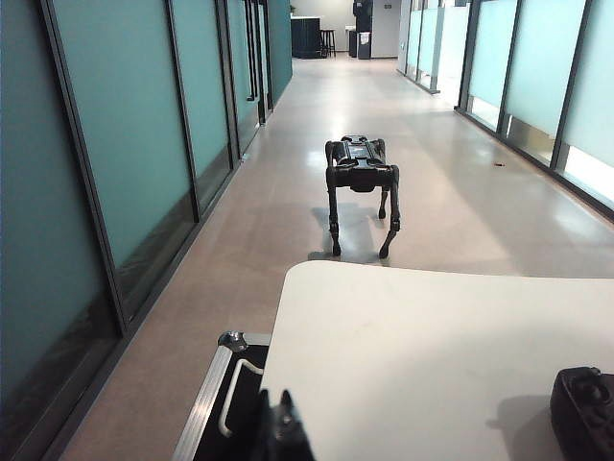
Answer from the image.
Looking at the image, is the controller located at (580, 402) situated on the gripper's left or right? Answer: right
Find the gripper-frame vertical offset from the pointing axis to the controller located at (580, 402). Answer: down by 0.207 m
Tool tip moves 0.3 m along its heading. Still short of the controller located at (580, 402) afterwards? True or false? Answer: false
